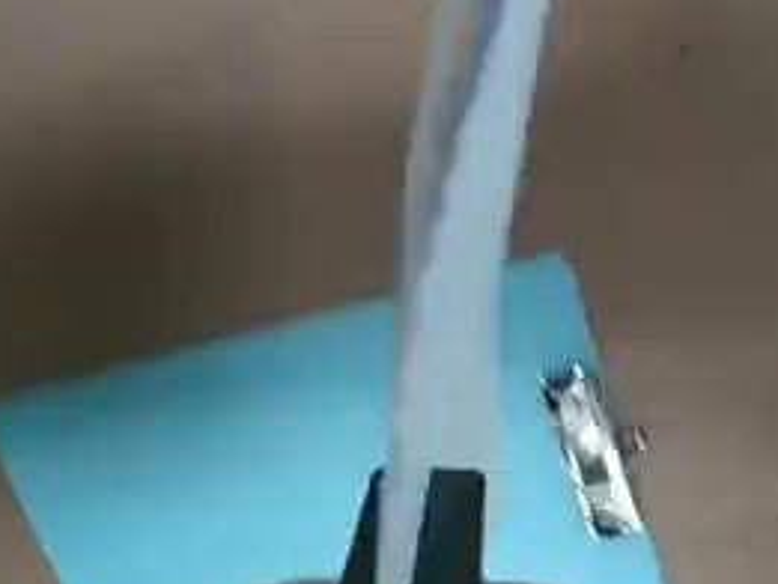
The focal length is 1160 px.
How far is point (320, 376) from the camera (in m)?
0.58
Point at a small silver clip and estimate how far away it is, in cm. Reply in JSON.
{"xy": [597, 445], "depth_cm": 58.5}
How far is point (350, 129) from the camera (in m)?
0.54
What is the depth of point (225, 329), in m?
0.57
